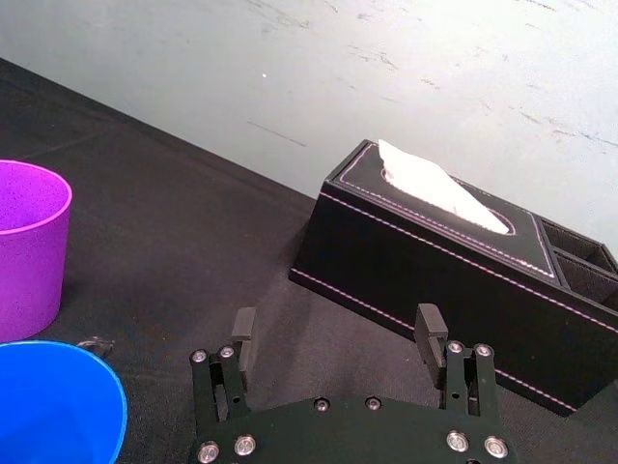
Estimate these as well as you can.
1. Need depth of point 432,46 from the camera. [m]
Around 0.554 metres
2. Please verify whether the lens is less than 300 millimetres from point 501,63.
No
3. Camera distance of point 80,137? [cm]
Around 39.1 centimetres
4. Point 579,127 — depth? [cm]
Around 53.7 centimetres
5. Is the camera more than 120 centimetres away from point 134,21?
No
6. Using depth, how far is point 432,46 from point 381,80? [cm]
Around 8.6 centimetres
